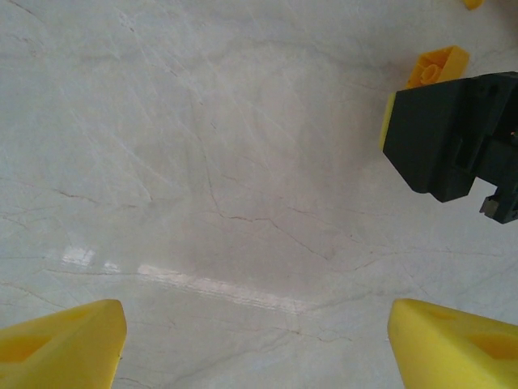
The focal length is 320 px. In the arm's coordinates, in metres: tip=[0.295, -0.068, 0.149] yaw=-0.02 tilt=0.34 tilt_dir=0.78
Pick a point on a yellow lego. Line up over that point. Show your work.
Yellow lego: pixel (437, 66)
Where the gripper would land: (209, 207)
Gap right in the picture ≈ 0.146 m
Gap up in the picture ≈ 0.091 m
Picture right, in the arm's axes = (cos(yaw), sin(yaw)) = (cos(-0.02), sin(-0.02)) = (1.000, -0.020)
Picture up, in the arm's axes = (-sin(yaw), cos(yaw)) = (0.020, 1.000)
Move = gap right · picture right + gap up · picture up = 0.146 · (1.000, -0.020) + 0.091 · (0.020, 1.000) = (0.148, 0.088) m
Target = tip + move = (0.295, -0.068) + (0.148, 0.088) = (0.443, 0.020) m
Distance to move = √(0.148² + 0.088²) = 0.172 m
Lined up already (within 0.02 m)? 0.172 ≥ 0.02, so no
